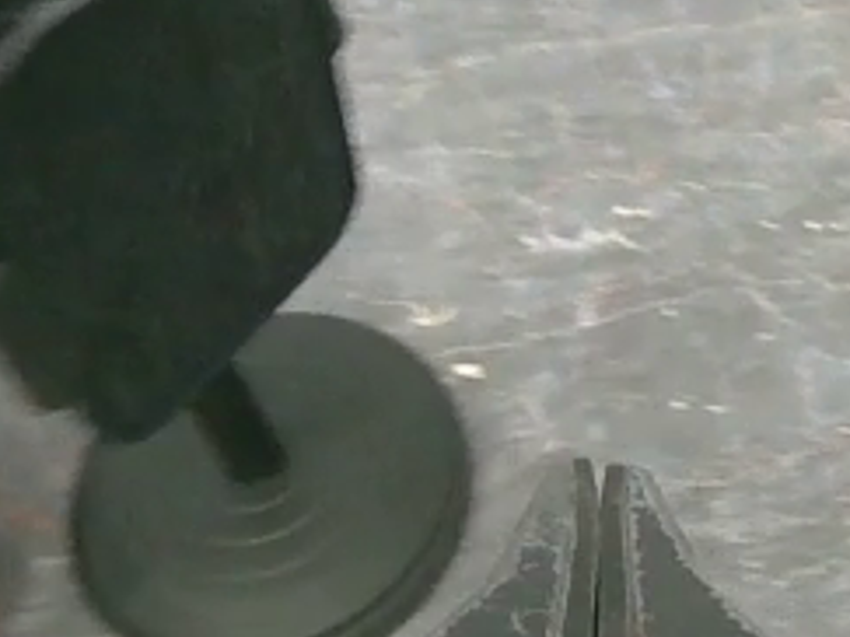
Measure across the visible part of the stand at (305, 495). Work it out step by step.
True size ≈ 10.9 cm
Edges: (117, 628), (449, 395)
Apparent size = √((449 - 117)² + (628 - 395)²) = 406 px
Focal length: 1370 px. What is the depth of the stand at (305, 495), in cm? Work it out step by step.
Depth = focal length · true size / apparent size = 1370 · 10.9 / 406 = 36.8 cm
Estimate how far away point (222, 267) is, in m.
0.253
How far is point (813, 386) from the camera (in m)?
0.398
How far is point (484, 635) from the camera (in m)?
0.097
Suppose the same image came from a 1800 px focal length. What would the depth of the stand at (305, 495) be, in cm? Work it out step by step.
Depth = focal length · true size / apparent size = 1800 · 10.9 / 406 = 48.3 cm
